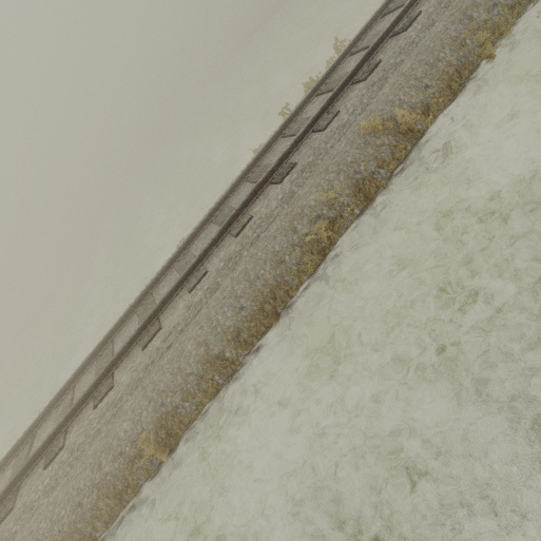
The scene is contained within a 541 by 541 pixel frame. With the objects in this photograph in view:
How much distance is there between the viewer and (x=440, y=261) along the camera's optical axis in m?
4.57

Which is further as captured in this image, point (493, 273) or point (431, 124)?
point (431, 124)

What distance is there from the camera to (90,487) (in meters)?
5.56

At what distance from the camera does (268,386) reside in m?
5.46

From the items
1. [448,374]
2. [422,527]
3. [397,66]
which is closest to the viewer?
[422,527]

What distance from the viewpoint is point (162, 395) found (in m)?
5.62

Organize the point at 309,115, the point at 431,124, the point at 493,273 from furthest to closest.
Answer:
the point at 309,115, the point at 431,124, the point at 493,273

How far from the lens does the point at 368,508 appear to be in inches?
133

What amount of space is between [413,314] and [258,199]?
13.6 feet

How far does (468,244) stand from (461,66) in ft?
11.5

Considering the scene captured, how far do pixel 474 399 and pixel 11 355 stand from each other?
111ft

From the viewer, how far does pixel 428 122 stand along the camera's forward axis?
18.6 feet

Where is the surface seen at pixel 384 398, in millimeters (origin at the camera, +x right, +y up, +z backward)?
(1395, -1552, -3975)

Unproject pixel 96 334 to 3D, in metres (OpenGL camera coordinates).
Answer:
(-7.56, -2.84, -15.39)

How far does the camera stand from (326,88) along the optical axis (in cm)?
842

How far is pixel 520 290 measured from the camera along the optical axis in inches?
140

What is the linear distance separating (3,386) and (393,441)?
2727 centimetres

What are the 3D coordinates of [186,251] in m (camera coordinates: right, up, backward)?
(-2.03, 0.46, -8.45)

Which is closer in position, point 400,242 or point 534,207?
point 534,207

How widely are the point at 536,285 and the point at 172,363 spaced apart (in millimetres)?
5344

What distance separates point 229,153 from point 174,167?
12.8m

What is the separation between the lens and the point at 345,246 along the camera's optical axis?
5.59 m

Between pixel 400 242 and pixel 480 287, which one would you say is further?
pixel 400 242
